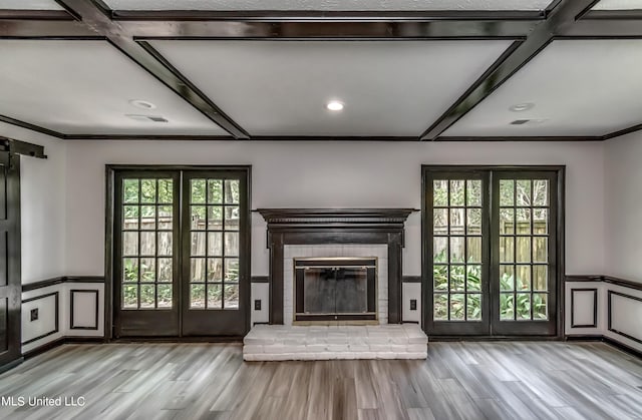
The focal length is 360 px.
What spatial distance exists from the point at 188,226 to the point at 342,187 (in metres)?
1.99

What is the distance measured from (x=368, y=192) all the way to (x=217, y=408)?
2807 mm

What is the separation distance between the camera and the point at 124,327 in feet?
14.7

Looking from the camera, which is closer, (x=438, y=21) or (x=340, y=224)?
(x=438, y=21)

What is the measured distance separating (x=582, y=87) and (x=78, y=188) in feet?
17.3

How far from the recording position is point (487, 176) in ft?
14.9

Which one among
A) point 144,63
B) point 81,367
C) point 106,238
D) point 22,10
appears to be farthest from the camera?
point 106,238

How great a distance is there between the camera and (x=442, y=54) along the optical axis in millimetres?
2113

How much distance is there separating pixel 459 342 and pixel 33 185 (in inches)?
207

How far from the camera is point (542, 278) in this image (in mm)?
4559

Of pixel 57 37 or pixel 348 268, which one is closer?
pixel 57 37

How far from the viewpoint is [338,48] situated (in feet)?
6.68

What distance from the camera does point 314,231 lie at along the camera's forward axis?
4422 millimetres

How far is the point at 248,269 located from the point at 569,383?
11.5 feet

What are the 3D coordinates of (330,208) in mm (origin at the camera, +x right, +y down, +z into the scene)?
(115, -12, 4383)

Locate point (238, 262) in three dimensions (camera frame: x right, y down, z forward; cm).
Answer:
(-103, 65, 453)

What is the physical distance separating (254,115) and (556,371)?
3892 millimetres

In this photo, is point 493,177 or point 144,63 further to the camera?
point 493,177

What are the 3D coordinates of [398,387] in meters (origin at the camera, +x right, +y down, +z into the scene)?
(0.70, 1.59, 3.25)

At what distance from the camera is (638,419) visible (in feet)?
9.02

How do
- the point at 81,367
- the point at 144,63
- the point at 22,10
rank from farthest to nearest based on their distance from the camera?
the point at 81,367 → the point at 144,63 → the point at 22,10

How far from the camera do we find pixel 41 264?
413 cm

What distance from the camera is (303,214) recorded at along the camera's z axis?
14.2 feet
